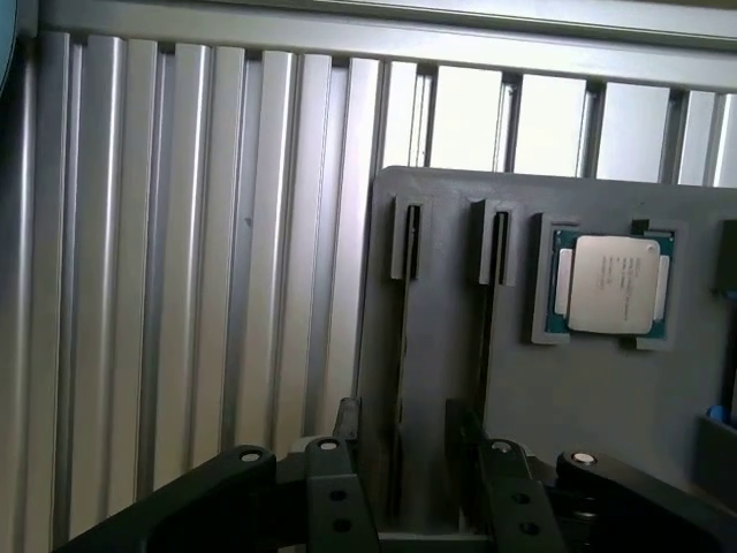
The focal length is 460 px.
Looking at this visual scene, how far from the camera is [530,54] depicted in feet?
0.68

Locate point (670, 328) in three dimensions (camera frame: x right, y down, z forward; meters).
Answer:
(0.134, 0.021, 0.199)

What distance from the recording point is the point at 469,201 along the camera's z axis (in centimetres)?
20.5

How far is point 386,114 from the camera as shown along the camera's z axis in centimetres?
20.9

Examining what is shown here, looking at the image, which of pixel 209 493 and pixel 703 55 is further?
pixel 703 55

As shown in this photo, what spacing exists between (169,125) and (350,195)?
0.298ft

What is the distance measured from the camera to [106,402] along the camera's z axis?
0.22 meters

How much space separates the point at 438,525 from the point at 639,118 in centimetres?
21.5

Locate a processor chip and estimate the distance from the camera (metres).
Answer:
[610, 283], 0.194 metres

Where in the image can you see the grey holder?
[518, 403]

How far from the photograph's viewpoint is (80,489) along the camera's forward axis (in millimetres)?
219

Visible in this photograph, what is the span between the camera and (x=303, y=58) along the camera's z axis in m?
0.21

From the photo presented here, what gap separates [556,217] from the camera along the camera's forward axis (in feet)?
0.64

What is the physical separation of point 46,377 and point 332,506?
20.1 cm

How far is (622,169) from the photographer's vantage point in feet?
0.69

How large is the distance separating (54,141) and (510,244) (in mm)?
211

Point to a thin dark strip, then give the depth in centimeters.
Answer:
[401,346], 20.3 centimeters

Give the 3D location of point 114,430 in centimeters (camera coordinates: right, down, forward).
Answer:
(-12.2, 7.2, 21.7)

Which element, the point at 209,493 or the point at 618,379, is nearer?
the point at 209,493
